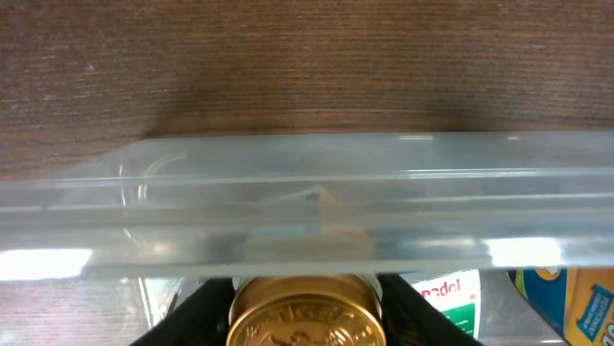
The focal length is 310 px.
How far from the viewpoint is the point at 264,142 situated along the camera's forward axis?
131mm

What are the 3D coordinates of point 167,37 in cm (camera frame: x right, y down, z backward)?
(-5.4, -5.2, -11.8)

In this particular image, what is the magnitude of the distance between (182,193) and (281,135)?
5.0 centimetres

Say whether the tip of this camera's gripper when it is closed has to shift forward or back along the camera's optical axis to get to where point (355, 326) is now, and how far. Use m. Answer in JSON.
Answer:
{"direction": "back", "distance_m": 0.027}

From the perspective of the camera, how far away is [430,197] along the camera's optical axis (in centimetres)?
13.6

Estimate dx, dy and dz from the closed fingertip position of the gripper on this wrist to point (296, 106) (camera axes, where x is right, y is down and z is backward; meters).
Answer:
(-0.004, -0.061, -0.032)

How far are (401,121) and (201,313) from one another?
0.103m

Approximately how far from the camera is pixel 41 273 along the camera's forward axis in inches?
5.77

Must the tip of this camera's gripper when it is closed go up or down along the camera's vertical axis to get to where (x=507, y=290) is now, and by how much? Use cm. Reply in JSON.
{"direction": "down", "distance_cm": 2.7}

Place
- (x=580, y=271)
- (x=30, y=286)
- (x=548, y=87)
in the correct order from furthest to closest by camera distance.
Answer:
(x=30, y=286), (x=548, y=87), (x=580, y=271)

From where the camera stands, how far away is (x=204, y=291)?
77mm

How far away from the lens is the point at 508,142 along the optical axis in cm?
13.2

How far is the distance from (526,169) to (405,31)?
8.1cm

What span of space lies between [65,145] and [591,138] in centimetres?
22.5

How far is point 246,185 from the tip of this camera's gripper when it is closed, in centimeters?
5.5

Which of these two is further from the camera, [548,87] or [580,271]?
[548,87]

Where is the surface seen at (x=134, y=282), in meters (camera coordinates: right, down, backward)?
(-0.084, 0.052, -0.149)

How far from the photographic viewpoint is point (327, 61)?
122 mm

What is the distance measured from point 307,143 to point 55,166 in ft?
0.356

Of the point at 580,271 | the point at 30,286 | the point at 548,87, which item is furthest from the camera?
the point at 30,286

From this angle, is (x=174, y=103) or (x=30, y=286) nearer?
(x=174, y=103)

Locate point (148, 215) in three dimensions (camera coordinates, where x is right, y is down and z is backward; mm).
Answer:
(-71, 19, -138)

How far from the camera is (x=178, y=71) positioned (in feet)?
0.400

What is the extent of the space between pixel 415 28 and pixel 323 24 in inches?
1.40

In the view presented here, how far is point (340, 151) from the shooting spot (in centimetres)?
13.3

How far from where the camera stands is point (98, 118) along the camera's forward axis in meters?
0.127

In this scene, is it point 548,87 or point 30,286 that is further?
point 30,286
